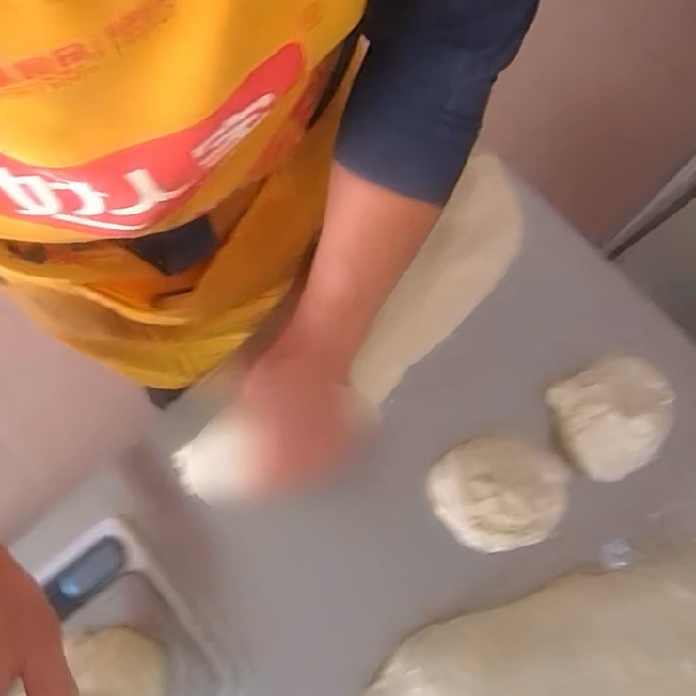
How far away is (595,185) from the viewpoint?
208.6 centimetres

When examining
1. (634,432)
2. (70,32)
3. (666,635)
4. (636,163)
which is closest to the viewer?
(70,32)

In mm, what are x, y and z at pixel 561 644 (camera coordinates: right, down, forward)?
(164, 227, 450)

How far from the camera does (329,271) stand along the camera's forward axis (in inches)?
15.99

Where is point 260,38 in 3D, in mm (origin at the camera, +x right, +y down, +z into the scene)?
(-34, -118, 225)

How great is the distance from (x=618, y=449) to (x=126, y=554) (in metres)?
0.417

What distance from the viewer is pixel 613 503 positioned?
1.652 feet

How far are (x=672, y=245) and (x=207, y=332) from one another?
27.63 inches

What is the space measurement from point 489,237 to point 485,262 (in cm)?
2.2

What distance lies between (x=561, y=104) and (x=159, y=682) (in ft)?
7.500

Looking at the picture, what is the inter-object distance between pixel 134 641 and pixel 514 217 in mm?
466

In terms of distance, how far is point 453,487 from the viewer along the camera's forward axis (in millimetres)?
494

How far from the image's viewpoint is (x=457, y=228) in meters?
0.507

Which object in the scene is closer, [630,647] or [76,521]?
[630,647]

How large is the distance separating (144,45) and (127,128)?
0.036m

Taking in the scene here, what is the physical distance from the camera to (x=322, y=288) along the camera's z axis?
16.11 inches

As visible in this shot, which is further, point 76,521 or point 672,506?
point 76,521

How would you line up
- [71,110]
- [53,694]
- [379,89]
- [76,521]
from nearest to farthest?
[71,110]
[53,694]
[379,89]
[76,521]

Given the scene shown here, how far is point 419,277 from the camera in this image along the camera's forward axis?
0.497 metres

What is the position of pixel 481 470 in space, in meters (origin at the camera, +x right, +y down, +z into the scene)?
(0.110, 0.102, 0.488)

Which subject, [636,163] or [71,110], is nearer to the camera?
[71,110]

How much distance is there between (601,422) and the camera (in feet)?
1.623

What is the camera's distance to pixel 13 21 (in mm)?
169
